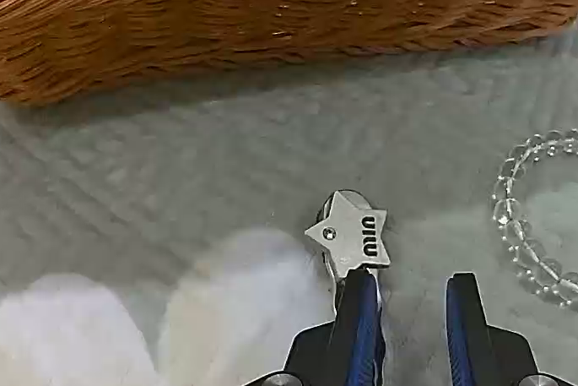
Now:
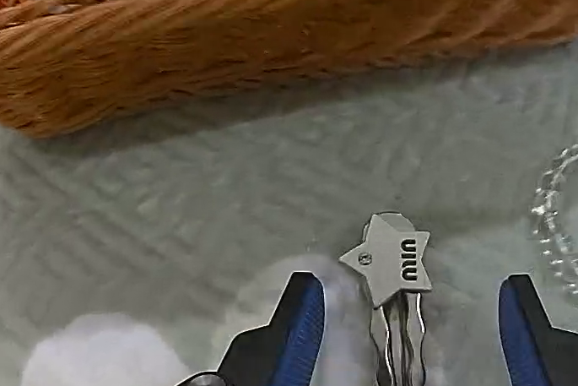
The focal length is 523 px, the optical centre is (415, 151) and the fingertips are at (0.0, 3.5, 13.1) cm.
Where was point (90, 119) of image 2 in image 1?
[68, 90]
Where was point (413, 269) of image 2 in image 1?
[373, 245]
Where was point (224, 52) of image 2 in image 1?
[197, 30]
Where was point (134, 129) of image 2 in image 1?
[109, 103]
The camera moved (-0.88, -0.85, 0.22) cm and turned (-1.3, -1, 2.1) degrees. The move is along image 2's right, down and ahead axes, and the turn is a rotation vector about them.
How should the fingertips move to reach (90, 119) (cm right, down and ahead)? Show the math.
Same point in image 1: (68, 90)
Lens distortion: too large to triangulate
Depth by eye: about 14.2 cm
Right of the camera: about -10.3 cm
Down from the camera: about -1.0 cm
Offset = (right, down, depth) - fingertips = (-10.3, -1.0, 14.2) - (0.0, 3.5, 13.1) = (-10.3, -4.5, 1.1) cm
Between the fingers? no
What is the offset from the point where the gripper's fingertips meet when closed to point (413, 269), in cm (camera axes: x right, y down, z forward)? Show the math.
Same point in image 1: (373, 245)
Lens distortion: small
Corrected for the turn = (373, 245) rotated by (1.3, 1, -2.1) degrees = (386, 234)
Disparity in y = 234 - 269 = -35 px
Pixels from centre = 234 - 151 = 83 px
Depth = (focal length * move down - pixels from centre * move ahead) / disparity = (523 * (-0.85) - 83 * 0.22) / (-35) = (-444.55 - 18.26) / (-35) = -462.81 / (-35) = 13.2 cm
Right of the camera = (x - centre x) * depth / focal length = (413 - 415) * 13.2 / 523 = -0.1 cm
Down from the camera = (y - centre y) * depth / focal length = (269 - 151) * 13.2 / 523 = 3.0 cm
Offset = (right, down, depth) - fingertips = (-0.1, 3.0, 13.2) - (0.0, 3.5, 13.1) = (-0.1, -0.5, 0.1) cm
Between the fingers? yes
